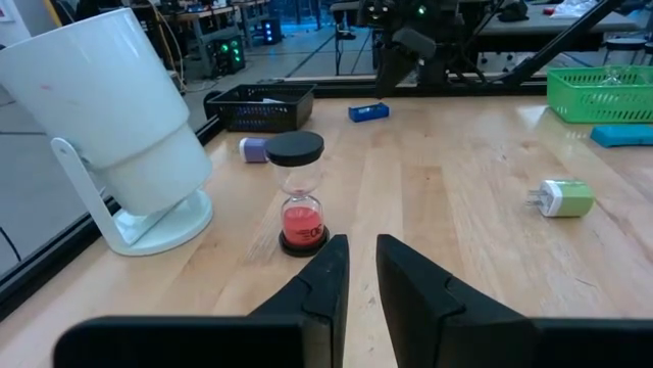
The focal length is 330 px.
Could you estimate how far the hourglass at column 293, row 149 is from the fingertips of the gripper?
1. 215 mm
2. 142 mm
2.
